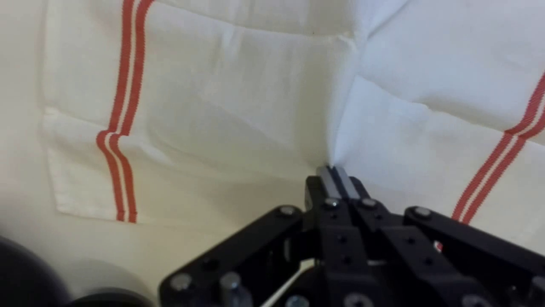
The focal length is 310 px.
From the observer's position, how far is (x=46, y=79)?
1.047ft

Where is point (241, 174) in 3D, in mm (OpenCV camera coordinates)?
(-34, 22, 337)

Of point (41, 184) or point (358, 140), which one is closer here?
point (358, 140)

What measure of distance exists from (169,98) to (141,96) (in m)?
0.029

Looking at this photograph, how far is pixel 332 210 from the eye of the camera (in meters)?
0.124

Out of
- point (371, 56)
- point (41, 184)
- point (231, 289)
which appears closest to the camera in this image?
point (231, 289)

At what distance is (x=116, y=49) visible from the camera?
11.91 inches

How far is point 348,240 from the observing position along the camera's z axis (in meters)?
0.097

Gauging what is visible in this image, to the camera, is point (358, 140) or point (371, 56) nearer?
point (371, 56)

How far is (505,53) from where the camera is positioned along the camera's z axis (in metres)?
0.285

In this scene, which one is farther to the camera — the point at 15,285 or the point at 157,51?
the point at 15,285

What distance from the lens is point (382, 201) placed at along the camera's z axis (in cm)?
33.1

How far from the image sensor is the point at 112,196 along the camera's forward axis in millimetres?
361

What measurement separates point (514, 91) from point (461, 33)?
0.246 ft

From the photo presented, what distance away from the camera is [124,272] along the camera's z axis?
1.327 feet

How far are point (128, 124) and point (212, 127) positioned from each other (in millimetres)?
92

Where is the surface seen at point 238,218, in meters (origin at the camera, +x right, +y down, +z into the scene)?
(-0.040, 0.074, 0.360)

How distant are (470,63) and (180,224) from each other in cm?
34.6

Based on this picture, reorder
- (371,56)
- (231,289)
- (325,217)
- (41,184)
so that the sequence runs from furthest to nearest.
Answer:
(41,184) > (371,56) > (325,217) > (231,289)

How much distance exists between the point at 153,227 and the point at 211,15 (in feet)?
0.814

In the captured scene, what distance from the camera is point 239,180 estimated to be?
0.340 metres

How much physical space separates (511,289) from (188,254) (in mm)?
349

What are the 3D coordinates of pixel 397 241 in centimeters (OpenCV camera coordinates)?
(3.9, 2.7, 9.7)
